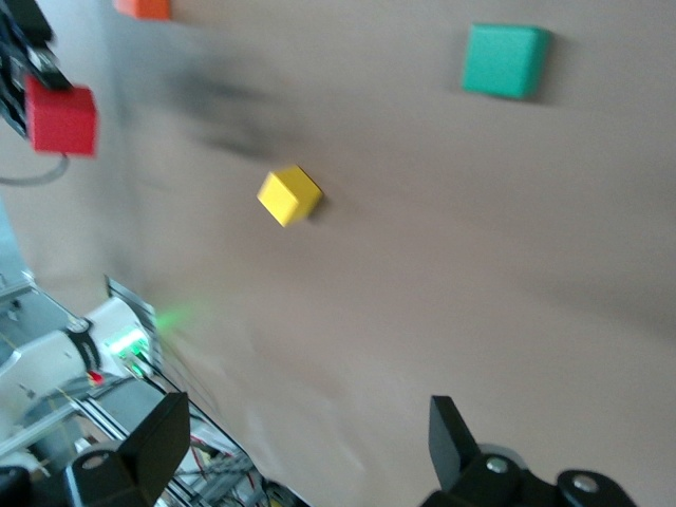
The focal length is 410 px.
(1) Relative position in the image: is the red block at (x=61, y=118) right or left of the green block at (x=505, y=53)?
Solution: left
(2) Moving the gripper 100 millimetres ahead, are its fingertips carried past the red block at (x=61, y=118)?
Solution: no
